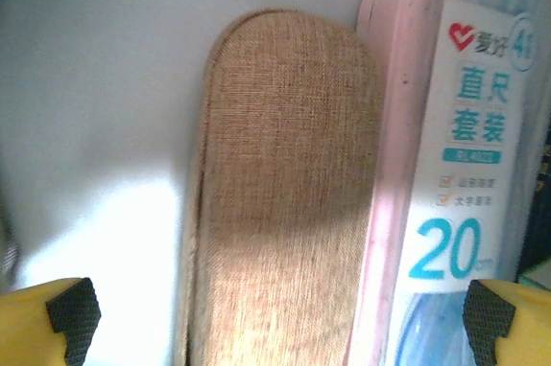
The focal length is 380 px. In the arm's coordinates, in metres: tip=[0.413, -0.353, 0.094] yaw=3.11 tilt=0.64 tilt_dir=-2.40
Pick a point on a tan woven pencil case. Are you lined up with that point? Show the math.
Tan woven pencil case: pixel (286, 187)
Where the gripper would land if lowered vertically: (238, 267)
Gap right in the picture ~ 0.015 m
Gap up in the picture ~ 0.024 m
Picture right, in the arm's axes = (cos(yaw), sin(yaw)) = (cos(3.11), sin(3.11)) = (-1.000, 0.032)
Picture up, in the arm's axes = (-sin(yaw), cos(yaw)) = (-0.032, -1.000)
Move = gap right * picture right + gap up * picture up = 0.015 * (-1.000, 0.032) + 0.024 * (-0.032, -1.000) = (-0.016, -0.024) m
New position = tip + move = (0.413, -0.353) + (-0.016, -0.024) = (0.397, -0.377) m
Distance to move = sqrt((-0.016)**2 + (-0.024)**2) = 0.029 m
Lined up (within 0.02 m)? 0.029 >= 0.02, so no
